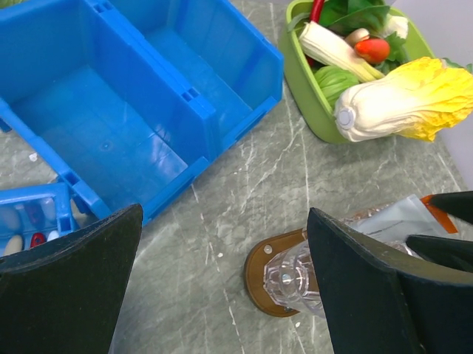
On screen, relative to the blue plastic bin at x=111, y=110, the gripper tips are lower.
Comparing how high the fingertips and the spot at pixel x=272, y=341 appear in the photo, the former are higher.
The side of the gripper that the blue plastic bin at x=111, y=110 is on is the left.
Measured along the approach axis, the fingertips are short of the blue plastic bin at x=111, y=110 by 236 mm.
